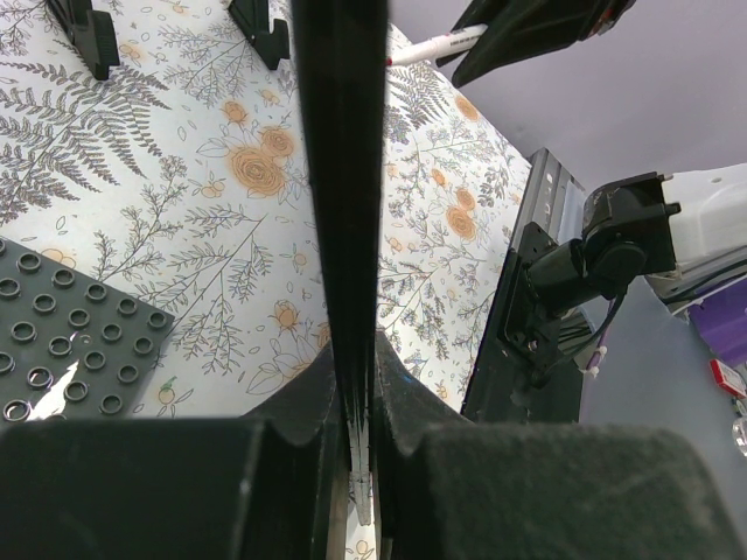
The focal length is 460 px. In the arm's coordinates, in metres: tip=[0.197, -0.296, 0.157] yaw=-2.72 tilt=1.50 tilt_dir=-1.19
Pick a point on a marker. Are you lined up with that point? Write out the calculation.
Marker: at (458, 41)
Going straight down, the gripper lands at: (219, 440)
Error right in the image ≈ 0.036 m
Error up in the image ≈ 0.172 m
Image right, in the arm's axes = (cos(yaw), sin(yaw)) = (cos(-2.72), sin(-2.72)) = (-0.912, -0.409)
Image up, in the arm's axes = (-sin(yaw), cos(yaw)) = (0.409, -0.912)
Move = error right × image right + error up × image up = 0.036 × (-0.912, -0.409) + 0.172 × (0.409, -0.912) = (0.038, -0.172) m
New position = tip + move = (0.197, -0.296) + (0.038, -0.172) = (0.235, -0.468) m
Distance to move = √(0.038² + (-0.172)²) = 0.176 m
Lined up (within 0.02 m)? 0.176 ≥ 0.02, so no
